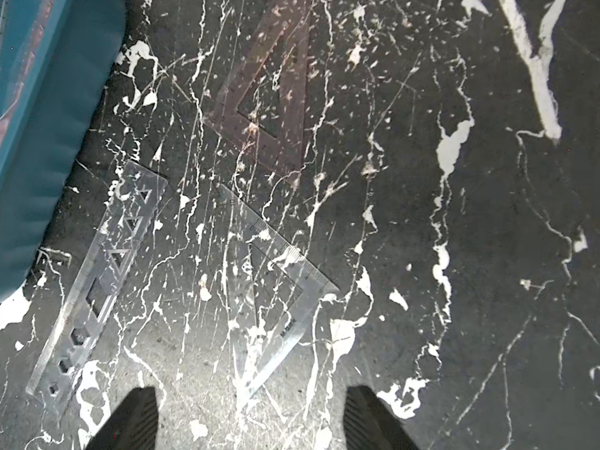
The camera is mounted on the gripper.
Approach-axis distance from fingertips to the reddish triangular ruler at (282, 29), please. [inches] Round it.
7
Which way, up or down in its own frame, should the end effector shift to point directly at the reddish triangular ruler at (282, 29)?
up
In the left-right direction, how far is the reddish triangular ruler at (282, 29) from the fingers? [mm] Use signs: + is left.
-12
